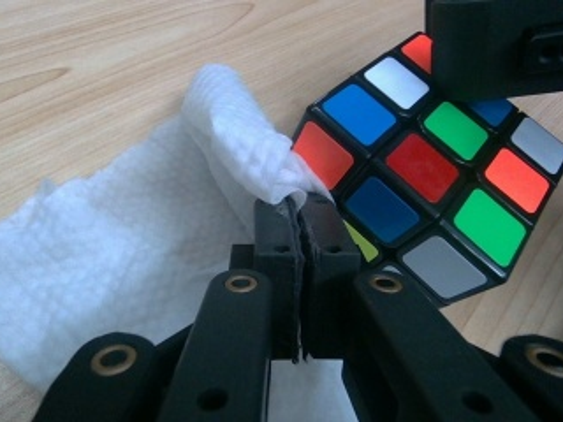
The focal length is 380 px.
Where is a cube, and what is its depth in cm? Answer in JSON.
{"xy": [426, 166], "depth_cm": 8.7}
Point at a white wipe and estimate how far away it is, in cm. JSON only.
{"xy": [120, 255], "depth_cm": 11.5}
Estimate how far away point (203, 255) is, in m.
0.115
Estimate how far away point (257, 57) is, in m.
0.174
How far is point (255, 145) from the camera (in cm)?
8.3
